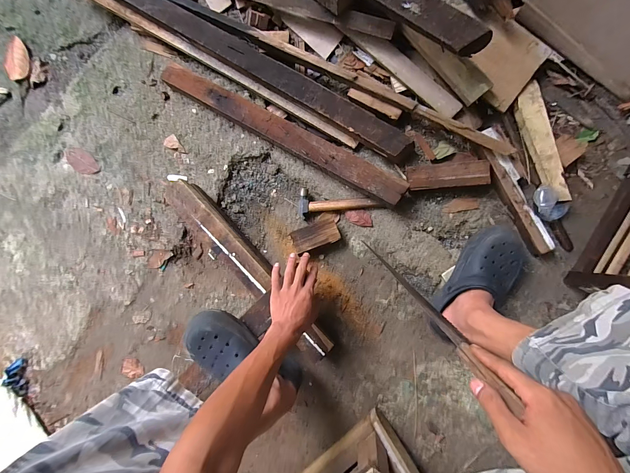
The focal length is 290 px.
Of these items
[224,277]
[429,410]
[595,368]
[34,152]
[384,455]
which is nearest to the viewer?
[595,368]

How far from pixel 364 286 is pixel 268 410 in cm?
35.1

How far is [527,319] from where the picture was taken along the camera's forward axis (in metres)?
0.66

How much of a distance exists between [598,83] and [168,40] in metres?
1.08

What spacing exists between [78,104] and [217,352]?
35.76 inches

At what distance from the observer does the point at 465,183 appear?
0.67m

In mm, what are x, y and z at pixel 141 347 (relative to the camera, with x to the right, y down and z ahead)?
(-478, 305, 805)

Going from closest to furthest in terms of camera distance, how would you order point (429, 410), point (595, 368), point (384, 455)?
point (595, 368)
point (384, 455)
point (429, 410)

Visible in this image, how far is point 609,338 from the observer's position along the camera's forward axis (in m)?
0.39

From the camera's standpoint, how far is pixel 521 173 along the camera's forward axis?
65.5 centimetres

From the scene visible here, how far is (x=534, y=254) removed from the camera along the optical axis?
67.1 centimetres

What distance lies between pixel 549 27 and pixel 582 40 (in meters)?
0.07

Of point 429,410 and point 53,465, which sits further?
point 429,410

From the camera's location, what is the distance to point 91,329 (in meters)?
0.83

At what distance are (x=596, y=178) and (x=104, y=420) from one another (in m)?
1.00

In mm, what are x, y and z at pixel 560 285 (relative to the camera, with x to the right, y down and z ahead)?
(553, 111, 659)

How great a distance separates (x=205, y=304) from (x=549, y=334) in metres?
0.75

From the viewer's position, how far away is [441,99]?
68.2 centimetres

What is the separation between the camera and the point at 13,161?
937 millimetres

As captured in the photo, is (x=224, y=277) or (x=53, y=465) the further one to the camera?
(x=224, y=277)

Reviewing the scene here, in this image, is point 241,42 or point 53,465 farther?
point 241,42

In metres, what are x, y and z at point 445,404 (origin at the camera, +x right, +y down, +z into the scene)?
(0.303, 0.389, 0.677)

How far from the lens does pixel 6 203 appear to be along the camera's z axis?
0.91 meters
